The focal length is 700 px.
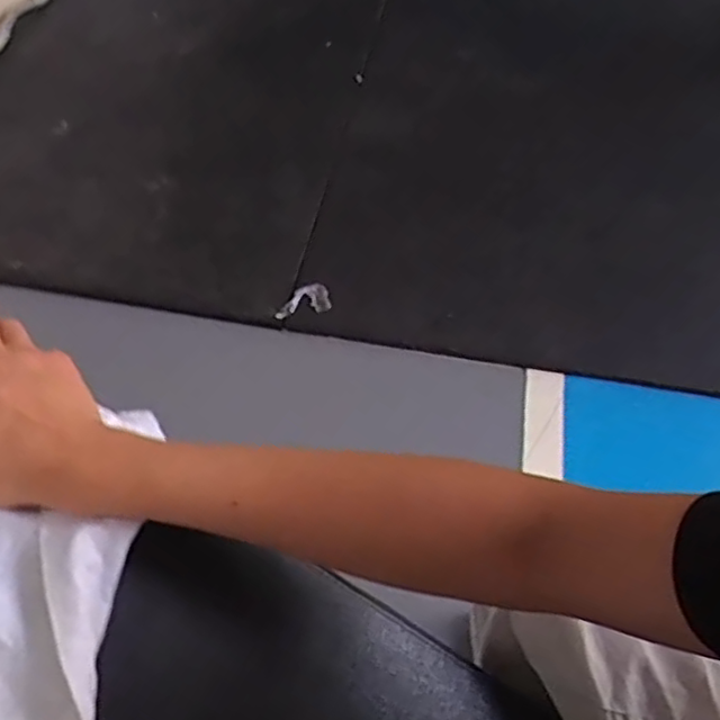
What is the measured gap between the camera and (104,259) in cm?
151.4

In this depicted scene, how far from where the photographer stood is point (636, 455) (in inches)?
54.87

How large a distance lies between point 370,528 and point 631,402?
42.89 inches

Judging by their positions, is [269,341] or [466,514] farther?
[269,341]

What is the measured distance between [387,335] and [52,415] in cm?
108.6

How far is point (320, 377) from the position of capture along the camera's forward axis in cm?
138.5

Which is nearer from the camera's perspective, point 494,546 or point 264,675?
point 494,546

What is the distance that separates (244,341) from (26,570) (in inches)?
38.31

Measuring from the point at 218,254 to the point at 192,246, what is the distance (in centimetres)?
7.5

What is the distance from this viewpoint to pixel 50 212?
1626 mm

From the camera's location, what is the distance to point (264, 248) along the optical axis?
4.506ft

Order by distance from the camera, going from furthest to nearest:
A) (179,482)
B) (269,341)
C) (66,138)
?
(66,138) > (269,341) > (179,482)

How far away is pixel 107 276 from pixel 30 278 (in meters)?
0.149

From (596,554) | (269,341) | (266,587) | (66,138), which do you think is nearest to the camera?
(596,554)

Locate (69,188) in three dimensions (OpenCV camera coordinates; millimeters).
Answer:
(-671, -396, 1619)

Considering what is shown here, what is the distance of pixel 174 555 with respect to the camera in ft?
1.567

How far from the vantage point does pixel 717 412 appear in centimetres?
135.2

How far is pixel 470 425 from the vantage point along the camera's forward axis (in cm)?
140.3

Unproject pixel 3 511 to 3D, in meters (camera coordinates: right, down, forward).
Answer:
(-0.205, 0.087, 0.405)

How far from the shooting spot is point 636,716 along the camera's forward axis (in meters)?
0.463

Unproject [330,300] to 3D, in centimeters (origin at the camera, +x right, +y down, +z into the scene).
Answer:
(-5.8, -11.4, 135.8)

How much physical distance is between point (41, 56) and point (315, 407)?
1.173 meters

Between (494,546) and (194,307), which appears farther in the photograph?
(194,307)
